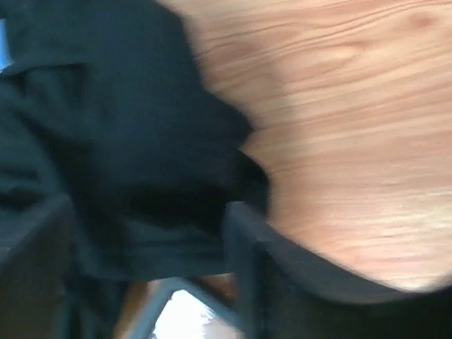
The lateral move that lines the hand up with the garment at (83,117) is 1.3 inches left.
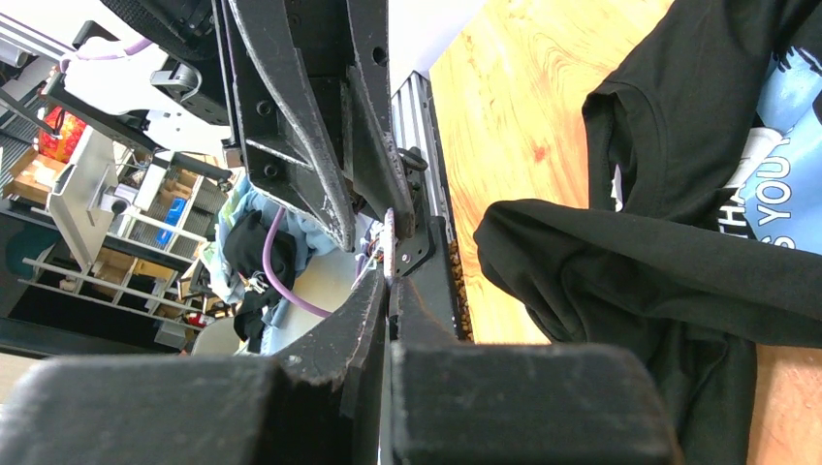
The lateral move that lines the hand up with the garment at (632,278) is 4.9 inches right.
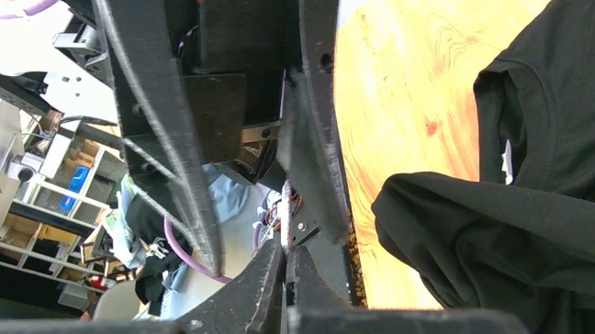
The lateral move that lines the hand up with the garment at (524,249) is 5.0 inches right.
